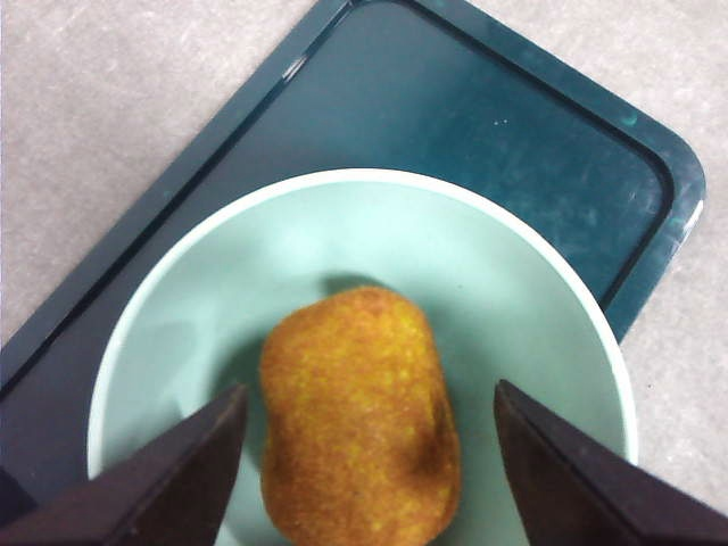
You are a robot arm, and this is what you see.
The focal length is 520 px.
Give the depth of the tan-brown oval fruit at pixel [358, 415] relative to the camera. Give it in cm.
12.8 cm.
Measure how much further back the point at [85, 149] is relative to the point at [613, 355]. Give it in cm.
7.7 cm.
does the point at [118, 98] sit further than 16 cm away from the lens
Yes.
